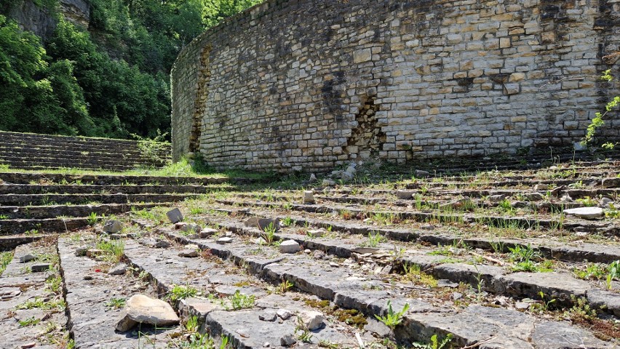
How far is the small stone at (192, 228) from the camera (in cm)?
431.6
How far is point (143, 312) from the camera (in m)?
1.882
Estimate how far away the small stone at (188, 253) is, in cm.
323.4
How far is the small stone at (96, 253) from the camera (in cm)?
364.5
